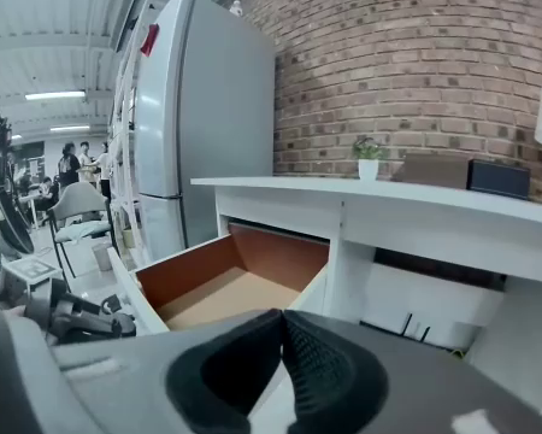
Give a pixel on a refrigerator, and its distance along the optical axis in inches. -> column 204, row 116, 23.3 inches
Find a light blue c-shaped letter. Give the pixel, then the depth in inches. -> I don't see the light blue c-shaped letter anywhere in the frame.
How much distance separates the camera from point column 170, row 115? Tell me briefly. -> It's roughly 19.8 inches from the lens.
